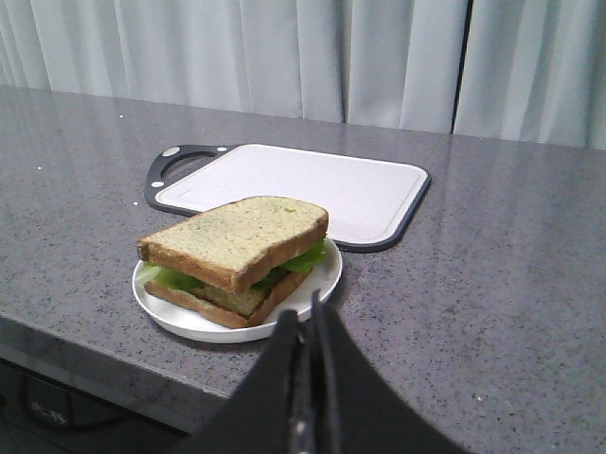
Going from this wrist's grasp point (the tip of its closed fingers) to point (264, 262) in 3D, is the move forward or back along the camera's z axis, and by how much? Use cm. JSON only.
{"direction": "forward", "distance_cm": 22.3}

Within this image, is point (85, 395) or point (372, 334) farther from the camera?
point (85, 395)

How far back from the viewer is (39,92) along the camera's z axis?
3.774ft

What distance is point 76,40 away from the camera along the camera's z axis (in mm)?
1058

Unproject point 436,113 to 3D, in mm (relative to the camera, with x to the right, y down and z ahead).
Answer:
(234, -175, 801)

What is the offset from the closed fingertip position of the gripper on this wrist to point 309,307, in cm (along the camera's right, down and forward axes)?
(0.4, 4.2, 25.8)

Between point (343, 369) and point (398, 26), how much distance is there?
0.788m

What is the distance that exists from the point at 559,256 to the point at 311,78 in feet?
1.806

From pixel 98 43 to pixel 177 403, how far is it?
93.8 cm

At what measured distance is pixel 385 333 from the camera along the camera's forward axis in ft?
1.193

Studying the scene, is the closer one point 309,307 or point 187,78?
point 309,307

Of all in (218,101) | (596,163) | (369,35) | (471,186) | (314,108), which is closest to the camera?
(471,186)

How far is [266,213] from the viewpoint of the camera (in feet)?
1.359

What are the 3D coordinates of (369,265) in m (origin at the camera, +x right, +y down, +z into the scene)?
(0.067, 0.048, 0.449)

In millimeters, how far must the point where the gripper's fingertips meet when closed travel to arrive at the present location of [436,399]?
227

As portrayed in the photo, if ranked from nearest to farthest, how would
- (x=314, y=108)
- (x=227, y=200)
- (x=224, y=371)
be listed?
(x=224, y=371), (x=227, y=200), (x=314, y=108)

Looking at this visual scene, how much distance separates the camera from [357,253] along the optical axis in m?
0.467

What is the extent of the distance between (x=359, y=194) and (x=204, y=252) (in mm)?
278

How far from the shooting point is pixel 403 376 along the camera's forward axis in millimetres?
324

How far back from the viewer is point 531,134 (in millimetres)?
761

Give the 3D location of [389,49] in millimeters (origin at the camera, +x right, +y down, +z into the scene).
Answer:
(152, -283, 796)

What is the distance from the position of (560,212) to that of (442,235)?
154mm

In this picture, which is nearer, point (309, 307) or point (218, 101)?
point (309, 307)

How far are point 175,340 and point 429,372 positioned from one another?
0.190 metres

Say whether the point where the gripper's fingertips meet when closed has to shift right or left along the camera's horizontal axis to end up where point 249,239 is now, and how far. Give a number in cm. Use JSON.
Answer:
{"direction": "left", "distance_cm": 4.2}

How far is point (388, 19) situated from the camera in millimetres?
774

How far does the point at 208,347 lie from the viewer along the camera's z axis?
354 millimetres
